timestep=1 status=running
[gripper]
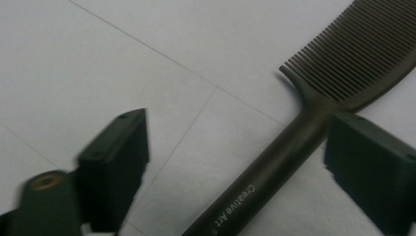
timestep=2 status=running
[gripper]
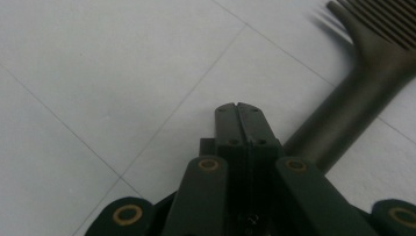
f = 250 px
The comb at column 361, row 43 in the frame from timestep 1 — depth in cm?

Approximately 14.4 centimetres.

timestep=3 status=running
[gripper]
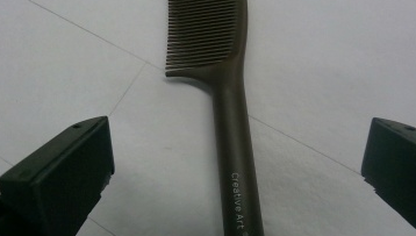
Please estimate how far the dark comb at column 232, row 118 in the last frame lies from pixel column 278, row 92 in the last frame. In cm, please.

Around 3.7 centimetres.

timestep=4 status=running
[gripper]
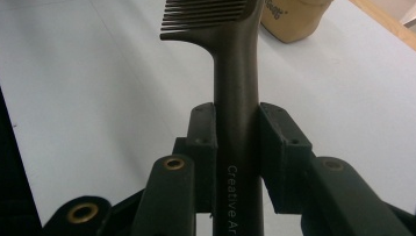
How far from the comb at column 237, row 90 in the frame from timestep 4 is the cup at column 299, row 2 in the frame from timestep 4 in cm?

Just about 24.2 centimetres.

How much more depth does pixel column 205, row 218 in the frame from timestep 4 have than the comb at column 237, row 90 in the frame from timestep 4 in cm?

Around 10.3 centimetres deeper.

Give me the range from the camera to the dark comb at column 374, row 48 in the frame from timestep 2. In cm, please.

Depth: 9.9 centimetres.

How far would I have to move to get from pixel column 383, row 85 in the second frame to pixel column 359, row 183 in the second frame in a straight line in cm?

About 4.1 centimetres apart.

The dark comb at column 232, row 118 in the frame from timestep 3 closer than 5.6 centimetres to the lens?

No

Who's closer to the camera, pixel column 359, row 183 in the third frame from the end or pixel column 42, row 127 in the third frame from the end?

Pixel column 359, row 183 in the third frame from the end, by the look of it.

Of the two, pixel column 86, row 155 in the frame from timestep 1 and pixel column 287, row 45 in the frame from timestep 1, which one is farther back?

Looks like pixel column 287, row 45 in the frame from timestep 1.

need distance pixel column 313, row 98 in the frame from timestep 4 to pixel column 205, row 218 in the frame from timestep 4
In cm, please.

That's roughly 17.8 centimetres.

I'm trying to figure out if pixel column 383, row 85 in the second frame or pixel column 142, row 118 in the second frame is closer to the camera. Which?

Pixel column 383, row 85 in the second frame.

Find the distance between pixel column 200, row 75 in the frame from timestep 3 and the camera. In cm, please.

It's roughly 14.7 centimetres from the lens.

